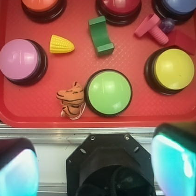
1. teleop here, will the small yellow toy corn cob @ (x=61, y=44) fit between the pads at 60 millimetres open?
Yep
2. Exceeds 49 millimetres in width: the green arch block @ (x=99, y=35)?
Nope
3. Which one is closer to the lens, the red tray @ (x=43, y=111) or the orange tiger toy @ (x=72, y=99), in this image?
The orange tiger toy
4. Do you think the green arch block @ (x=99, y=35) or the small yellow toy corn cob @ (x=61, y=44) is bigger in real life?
The green arch block
